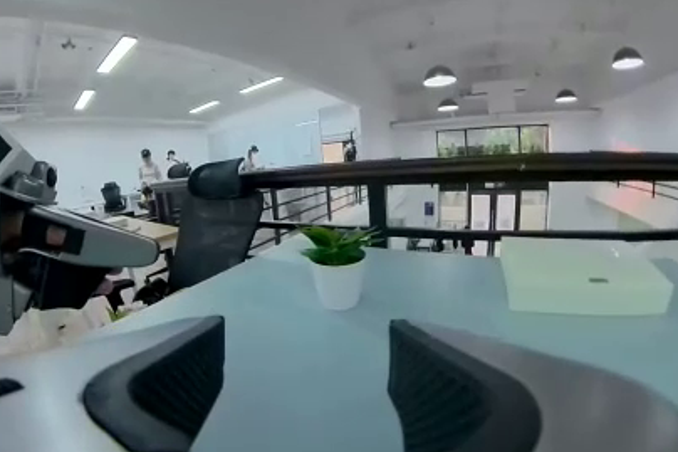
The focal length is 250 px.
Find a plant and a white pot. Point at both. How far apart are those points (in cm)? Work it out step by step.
Plant: pixel (336, 247), depth ≈ 44.6 cm
White pot: pixel (339, 286), depth ≈ 42.9 cm
Difference in the image plane ≈ 6.6 cm
Depth difference = 44.6 − 42.9 = 1.7 cm
Total distance = √(difference in the image plane² + depth difference²) = √(6.6² + 1.7²) = 6.8 cm
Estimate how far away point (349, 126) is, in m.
5.413
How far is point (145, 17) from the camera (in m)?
1.410
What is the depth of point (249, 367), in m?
0.322
